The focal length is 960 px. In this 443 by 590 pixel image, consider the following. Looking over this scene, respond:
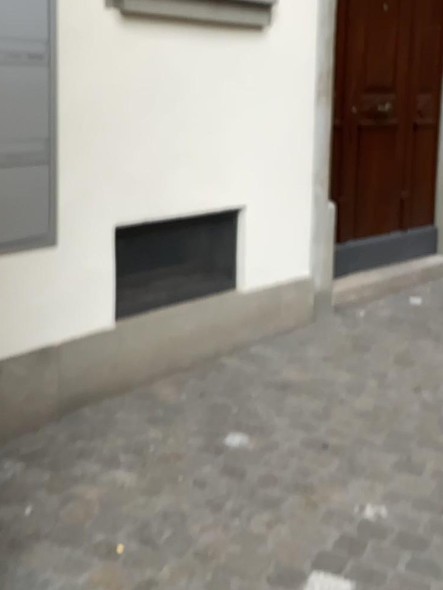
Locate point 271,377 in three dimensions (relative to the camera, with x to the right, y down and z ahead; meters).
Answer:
(0.20, 0.33, 3.91)

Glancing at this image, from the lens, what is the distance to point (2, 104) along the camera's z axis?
9.59 feet

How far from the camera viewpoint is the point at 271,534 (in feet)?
8.84

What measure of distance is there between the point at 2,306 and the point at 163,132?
934 mm

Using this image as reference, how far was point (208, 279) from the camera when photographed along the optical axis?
392cm

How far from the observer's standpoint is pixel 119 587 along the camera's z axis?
2.41m

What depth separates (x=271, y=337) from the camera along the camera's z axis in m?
4.34

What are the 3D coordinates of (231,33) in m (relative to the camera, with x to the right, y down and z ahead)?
(0.04, -1.04, 3.73)

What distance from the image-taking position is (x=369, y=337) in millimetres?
4580

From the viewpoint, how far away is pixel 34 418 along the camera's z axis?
127 inches

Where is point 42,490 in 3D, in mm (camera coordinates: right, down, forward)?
(-515, 557, 2856)

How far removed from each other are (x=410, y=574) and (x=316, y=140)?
2.25 meters

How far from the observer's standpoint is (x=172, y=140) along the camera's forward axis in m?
3.59

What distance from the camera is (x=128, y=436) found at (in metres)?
3.25
